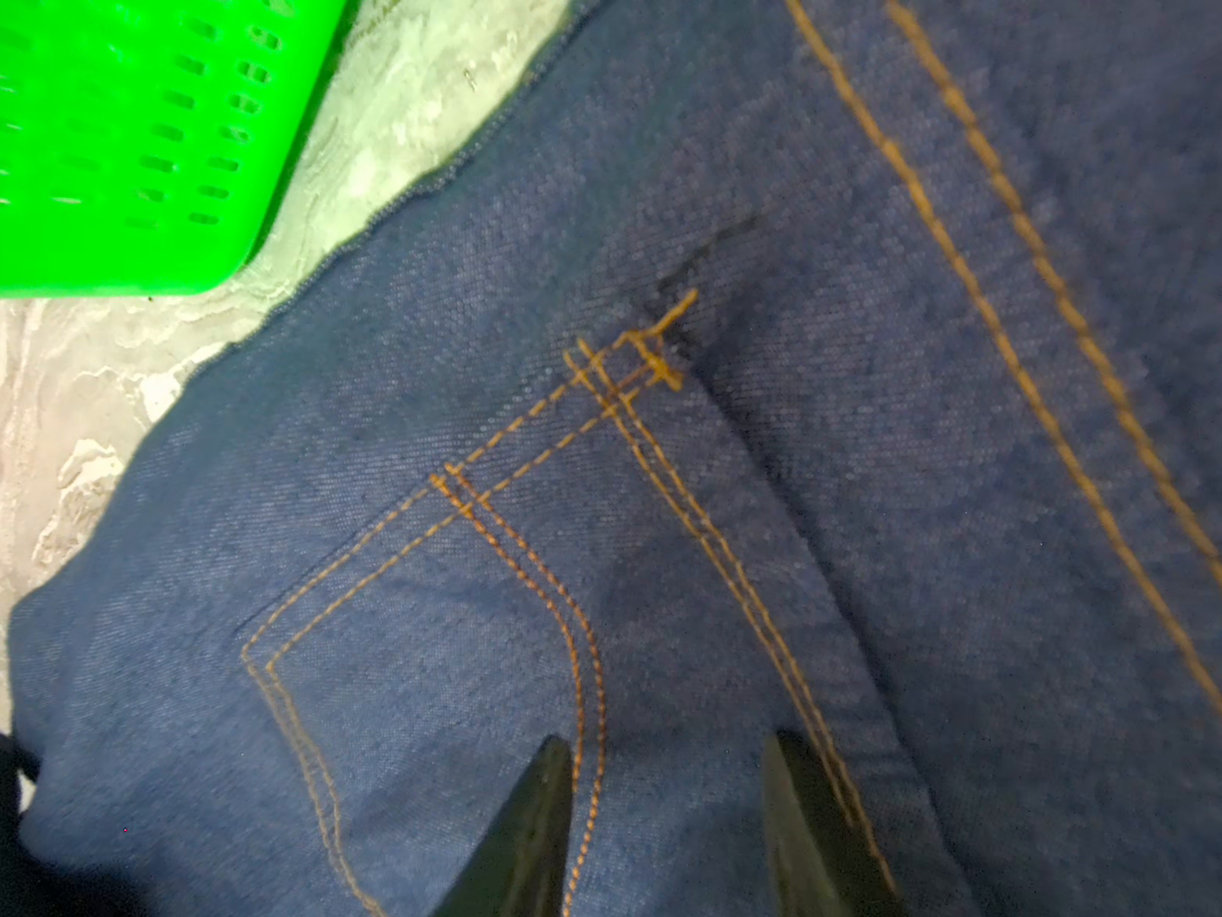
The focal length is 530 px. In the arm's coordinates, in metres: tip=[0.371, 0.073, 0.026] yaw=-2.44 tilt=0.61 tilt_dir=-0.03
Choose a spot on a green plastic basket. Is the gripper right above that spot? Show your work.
Green plastic basket: at (129, 115)
Where the gripper would land: (671, 749)
Gap right in the picture ≈ -0.102 m
Gap up in the picture ≈ 0.115 m
Picture right, in the arm's axes = (cos(yaw), sin(yaw)) = (cos(-2.44), sin(-2.44)) = (-0.764, -0.645)
Picture up, in the arm's axes = (-sin(yaw), cos(yaw)) = (0.645, -0.764)
Move = gap right * picture right + gap up * picture up = -0.102 * (-0.764, -0.645) + 0.115 * (0.645, -0.764) = (0.152, -0.022) m
Goal = tip + move = (0.371, 0.073) + (0.152, -0.022) = (0.523, 0.051) m
Distance to move = sqrt(0.152^2 + (-0.022)^2) = 0.154 m
Lined up (within 0.02 m)? 0.154 >= 0.02, so no
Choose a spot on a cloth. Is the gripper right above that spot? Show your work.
Cloth: at (877, 390)
Where the gripper would land: (671, 749)
Gap right in the picture ≈ 0.035 m
Gap up in the picture ≈ 0.061 m
Picture right, in the arm's axes = (cos(yaw), sin(yaw)) = (cos(-2.44), sin(-2.44)) = (-0.764, -0.645)
Picture up, in the arm's axes = (-sin(yaw), cos(yaw)) = (0.645, -0.764)
Move = gap right * picture right + gap up * picture up = 0.035 * (-0.764, -0.645) + 0.061 * (0.645, -0.764) = (0.013, -0.069) m
Goal = tip + move = (0.371, 0.073) + (0.013, -0.069) = (0.384, 0.004) m
Distance to move = sqrt(0.013^2 + (-0.069)^2) = 0.070 m
Lined up (within 0.02 m)? 0.070 >= 0.02, so no
